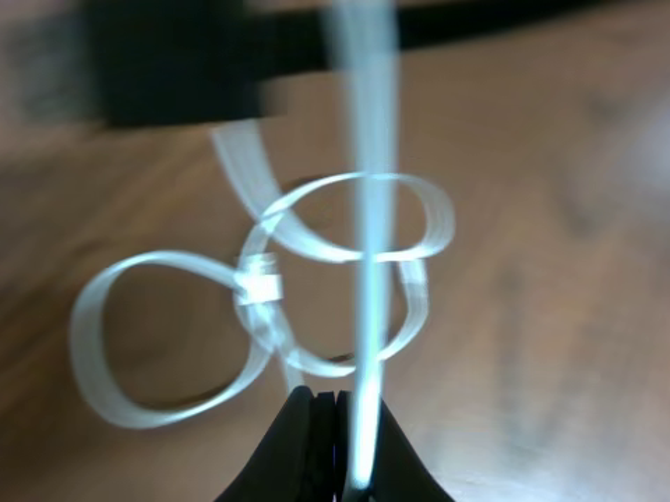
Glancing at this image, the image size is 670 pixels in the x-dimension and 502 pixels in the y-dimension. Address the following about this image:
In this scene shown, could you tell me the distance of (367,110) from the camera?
0.29m

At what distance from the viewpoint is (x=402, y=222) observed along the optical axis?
0.27 metres

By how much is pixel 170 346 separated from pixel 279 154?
126 millimetres

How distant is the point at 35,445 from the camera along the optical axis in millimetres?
205

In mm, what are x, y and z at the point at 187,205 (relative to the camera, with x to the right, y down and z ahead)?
(-83, -26, 254)

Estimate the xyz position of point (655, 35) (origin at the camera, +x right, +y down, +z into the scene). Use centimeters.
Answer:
(25.5, -17.2, 35.6)

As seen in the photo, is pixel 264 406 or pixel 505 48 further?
pixel 505 48

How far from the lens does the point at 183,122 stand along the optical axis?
0.27 m

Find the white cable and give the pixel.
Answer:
(369, 181)

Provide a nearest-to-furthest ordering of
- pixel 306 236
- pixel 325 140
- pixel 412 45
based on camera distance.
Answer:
pixel 306 236 < pixel 325 140 < pixel 412 45

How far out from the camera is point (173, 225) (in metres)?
0.25

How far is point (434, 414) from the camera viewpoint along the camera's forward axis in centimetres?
23.4

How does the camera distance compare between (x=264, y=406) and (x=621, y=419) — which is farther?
(x=621, y=419)

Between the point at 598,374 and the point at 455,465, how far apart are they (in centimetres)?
9.9

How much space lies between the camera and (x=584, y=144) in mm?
309

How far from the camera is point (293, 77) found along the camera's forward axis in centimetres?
29.5

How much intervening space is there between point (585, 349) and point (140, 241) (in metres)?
0.26

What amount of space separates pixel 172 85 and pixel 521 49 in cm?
24.7
